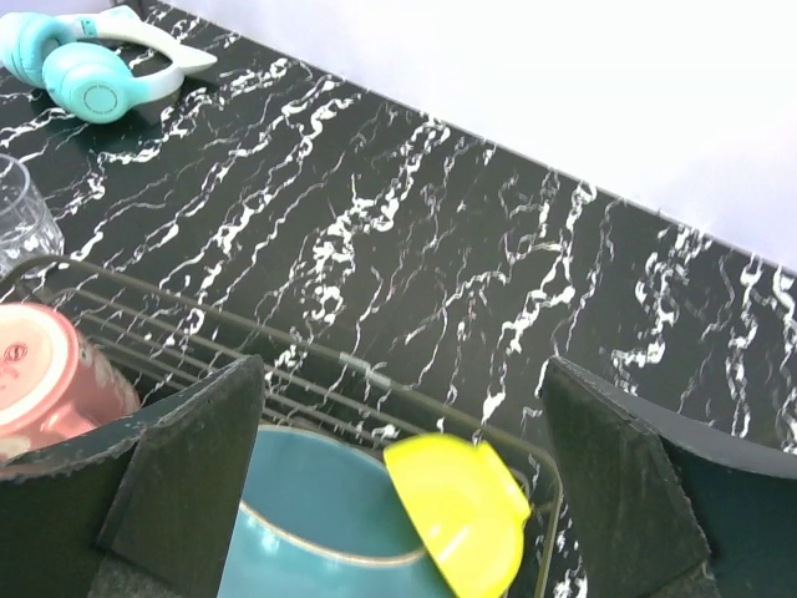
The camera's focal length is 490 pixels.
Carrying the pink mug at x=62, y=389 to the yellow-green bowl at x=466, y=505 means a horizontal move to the right in the frame.
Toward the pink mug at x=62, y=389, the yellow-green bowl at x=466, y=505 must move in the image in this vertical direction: up.
